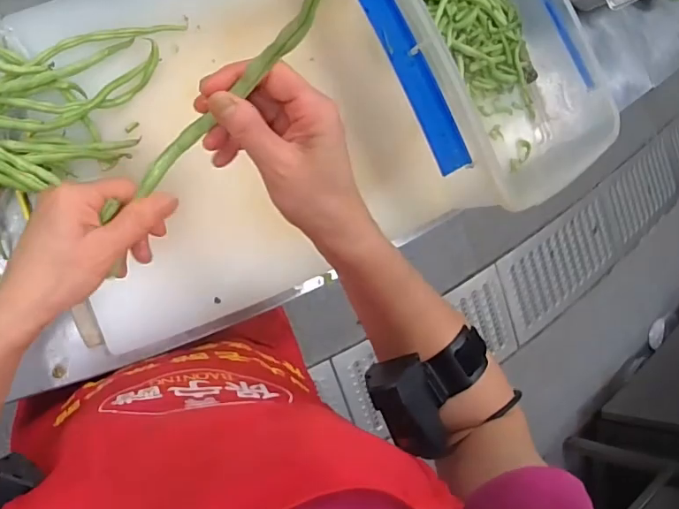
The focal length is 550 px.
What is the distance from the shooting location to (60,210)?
10.89 inches

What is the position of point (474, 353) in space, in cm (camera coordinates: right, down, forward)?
(9.7, 7.1, 37.1)

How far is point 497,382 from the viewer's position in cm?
38.4

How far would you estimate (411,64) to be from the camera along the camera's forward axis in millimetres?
494

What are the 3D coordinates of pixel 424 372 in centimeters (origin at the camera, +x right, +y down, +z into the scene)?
(5.9, 7.8, 35.3)

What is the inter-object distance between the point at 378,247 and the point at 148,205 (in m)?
0.139

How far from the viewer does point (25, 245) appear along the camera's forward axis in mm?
272

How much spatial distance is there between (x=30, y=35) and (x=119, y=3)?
0.320 ft

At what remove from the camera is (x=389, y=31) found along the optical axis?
49.2 centimetres

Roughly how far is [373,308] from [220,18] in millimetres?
344

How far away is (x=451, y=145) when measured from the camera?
0.503 m

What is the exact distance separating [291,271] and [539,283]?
1.456 metres

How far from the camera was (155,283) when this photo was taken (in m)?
0.472

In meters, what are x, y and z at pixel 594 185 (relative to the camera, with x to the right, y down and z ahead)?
(0.962, -0.192, 1.858)

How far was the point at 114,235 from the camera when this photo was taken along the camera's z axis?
0.295m

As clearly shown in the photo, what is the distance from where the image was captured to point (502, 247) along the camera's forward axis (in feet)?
5.745
